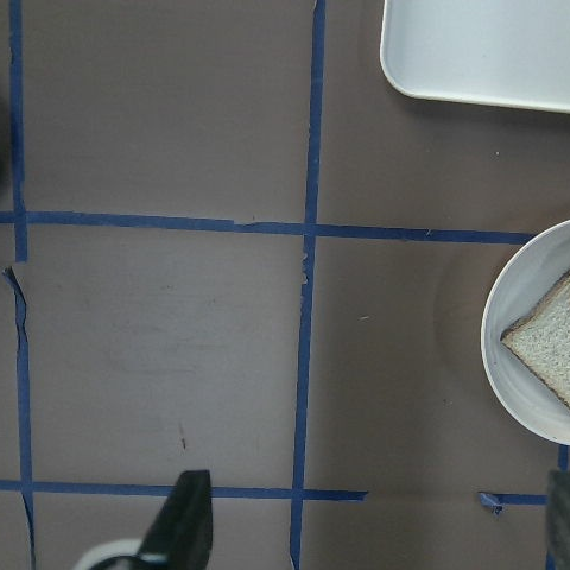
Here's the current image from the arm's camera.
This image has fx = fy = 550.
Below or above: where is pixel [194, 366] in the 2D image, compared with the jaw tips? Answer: Pixel [194, 366] appears above the jaw tips in the 2D image.
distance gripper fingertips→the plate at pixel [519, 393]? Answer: It measures 0.358m.
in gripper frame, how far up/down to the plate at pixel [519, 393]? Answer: It's 0.072m down in the gripper's frame.
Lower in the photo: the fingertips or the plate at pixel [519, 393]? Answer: In the photo, the fingertips appear lower than the plate at pixel [519, 393].
